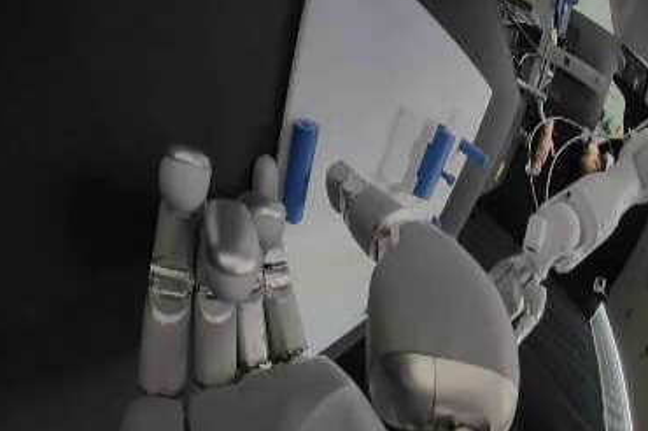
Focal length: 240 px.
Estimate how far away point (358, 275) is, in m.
0.295
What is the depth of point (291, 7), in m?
0.098
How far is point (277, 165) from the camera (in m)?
0.137
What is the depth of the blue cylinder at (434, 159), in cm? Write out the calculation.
True span: about 6.1 cm
Endpoints: (418, 197), (447, 131)
Apparent span = sqrt((447 - 418)^2 + (197 - 131)^2) = 72 px
Distance from the camera = focal length * true span / apparent span = 240 * 6.1 / 72 = 20.3 cm
